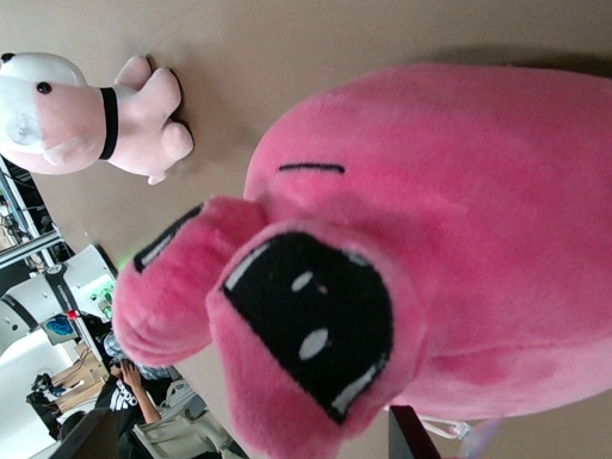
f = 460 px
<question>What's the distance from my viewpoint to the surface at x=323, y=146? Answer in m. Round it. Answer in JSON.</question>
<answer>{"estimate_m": 0.15}</answer>
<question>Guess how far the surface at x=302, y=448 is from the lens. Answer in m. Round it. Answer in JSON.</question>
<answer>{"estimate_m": 0.10}</answer>
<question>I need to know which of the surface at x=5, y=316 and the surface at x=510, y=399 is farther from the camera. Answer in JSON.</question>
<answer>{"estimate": "surface at x=5, y=316"}</answer>
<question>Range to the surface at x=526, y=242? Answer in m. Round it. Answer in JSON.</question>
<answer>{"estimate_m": 0.12}</answer>
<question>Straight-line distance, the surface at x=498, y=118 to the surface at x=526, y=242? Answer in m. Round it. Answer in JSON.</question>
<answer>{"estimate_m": 0.04}</answer>
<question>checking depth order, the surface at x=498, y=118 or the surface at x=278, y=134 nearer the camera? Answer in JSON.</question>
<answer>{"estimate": "surface at x=498, y=118"}</answer>
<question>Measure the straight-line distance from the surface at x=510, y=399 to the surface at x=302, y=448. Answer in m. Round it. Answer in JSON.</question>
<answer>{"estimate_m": 0.07}</answer>
